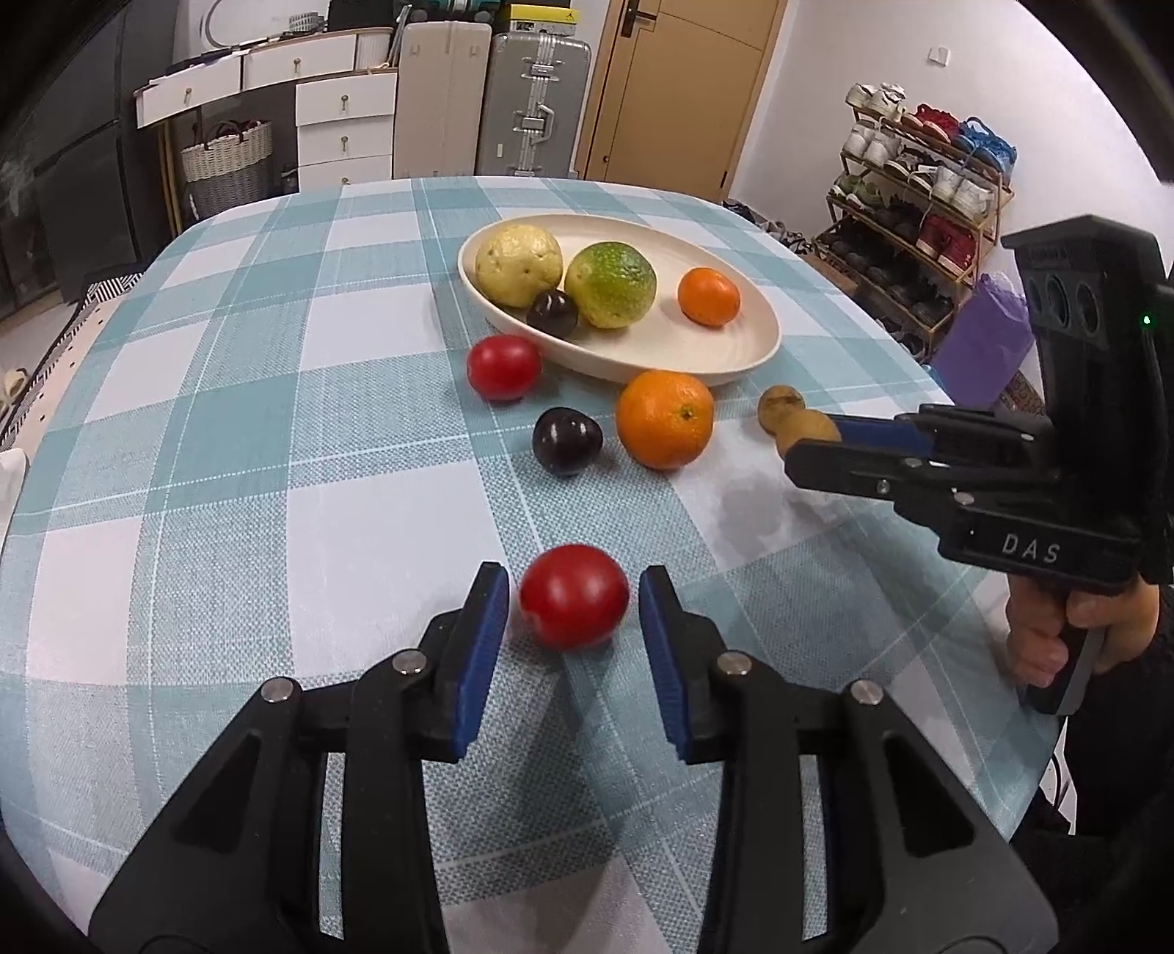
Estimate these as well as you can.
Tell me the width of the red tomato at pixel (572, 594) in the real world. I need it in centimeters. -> 3.0 centimeters
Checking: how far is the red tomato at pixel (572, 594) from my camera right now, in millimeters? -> 114 millimeters
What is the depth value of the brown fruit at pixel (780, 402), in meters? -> 0.203 meters
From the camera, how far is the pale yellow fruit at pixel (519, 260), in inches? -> 8.2 inches
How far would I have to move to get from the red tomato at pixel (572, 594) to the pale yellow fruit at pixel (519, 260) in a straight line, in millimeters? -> 166 millimeters
